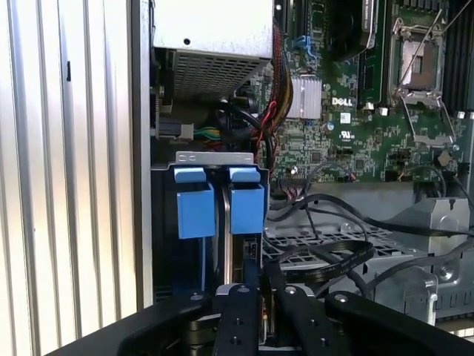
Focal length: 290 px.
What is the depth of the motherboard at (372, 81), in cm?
31.4
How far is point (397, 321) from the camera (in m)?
0.09
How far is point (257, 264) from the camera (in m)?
0.18
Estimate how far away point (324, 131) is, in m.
0.33
